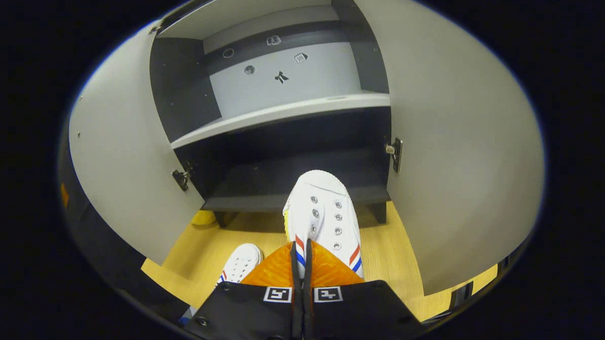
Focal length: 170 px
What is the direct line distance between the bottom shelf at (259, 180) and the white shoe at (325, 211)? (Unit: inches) 11.4 in
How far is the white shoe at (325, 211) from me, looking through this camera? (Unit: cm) 15.9 cm
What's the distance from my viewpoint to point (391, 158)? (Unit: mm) 248 mm
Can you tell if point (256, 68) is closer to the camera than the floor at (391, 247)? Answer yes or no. No
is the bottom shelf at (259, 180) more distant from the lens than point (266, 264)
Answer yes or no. Yes
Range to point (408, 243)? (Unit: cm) 28.1 cm
